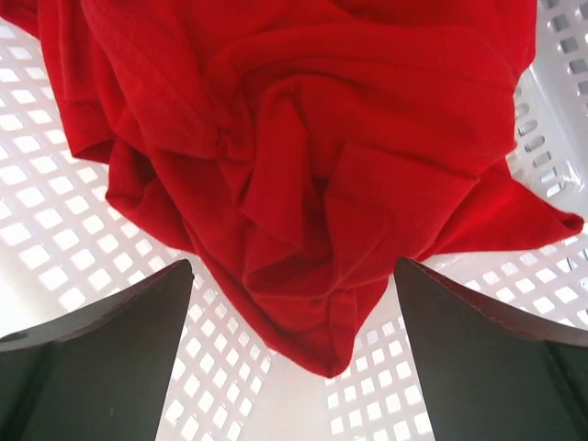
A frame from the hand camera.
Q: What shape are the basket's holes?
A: The holes are roughly rectangular, with rounded corners.
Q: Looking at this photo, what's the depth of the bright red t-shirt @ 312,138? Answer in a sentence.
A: The camera is 140 mm from the bright red t-shirt @ 312,138.
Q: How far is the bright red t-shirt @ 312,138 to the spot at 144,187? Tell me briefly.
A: About 85 mm, straight-line.
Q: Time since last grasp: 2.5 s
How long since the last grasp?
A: 2.5 seconds
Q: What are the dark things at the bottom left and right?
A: Gripper fingers
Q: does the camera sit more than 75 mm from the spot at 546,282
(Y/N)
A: Y.
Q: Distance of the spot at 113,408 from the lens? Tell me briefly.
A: Approximately 87 mm.
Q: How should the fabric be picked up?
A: Pinch a fold and lift gently.
